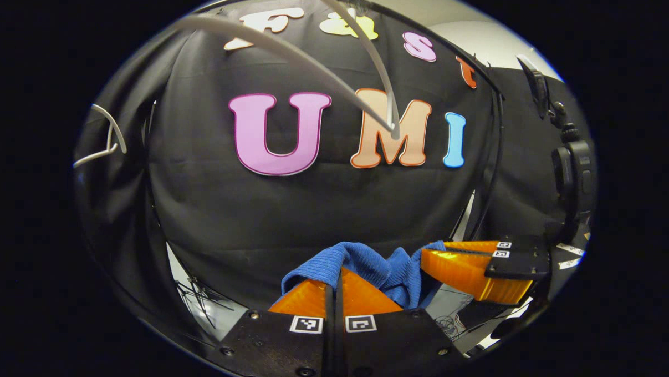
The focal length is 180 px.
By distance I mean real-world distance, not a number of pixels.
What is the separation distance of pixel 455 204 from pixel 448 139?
0.35 m

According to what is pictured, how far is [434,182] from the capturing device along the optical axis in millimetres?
648

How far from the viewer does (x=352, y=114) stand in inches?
19.61

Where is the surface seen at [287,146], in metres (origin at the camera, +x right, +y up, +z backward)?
(-0.135, 0.139, -0.488)

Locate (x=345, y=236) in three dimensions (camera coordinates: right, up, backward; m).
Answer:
(0.038, -0.199, -0.619)

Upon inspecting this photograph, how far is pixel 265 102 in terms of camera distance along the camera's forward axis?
0.43 m

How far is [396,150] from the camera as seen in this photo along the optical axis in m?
0.55

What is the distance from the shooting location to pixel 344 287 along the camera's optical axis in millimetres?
103

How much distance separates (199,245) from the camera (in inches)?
18.98

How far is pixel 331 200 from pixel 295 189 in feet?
0.40

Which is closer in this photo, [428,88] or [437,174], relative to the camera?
[428,88]

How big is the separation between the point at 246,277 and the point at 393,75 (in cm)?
102.5

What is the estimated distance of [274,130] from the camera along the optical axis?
1.526 feet

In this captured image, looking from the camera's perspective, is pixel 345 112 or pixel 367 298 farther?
pixel 345 112

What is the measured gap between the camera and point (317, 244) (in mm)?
600

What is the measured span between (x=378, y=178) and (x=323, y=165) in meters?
0.19

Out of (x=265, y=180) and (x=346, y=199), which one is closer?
(x=265, y=180)

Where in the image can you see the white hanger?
(320,66)
